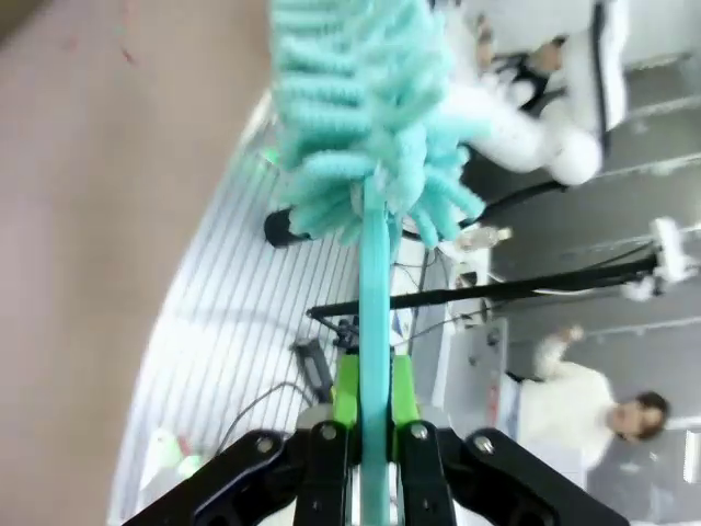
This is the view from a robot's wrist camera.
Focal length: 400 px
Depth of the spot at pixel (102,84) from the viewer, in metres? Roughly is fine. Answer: 0.44m
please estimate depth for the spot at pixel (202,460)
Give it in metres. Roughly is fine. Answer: 0.59m
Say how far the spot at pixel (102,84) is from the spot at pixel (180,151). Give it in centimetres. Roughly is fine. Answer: 16cm
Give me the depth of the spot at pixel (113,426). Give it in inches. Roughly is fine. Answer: 16in
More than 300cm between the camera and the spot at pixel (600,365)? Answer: no
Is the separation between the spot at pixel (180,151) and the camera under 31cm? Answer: no
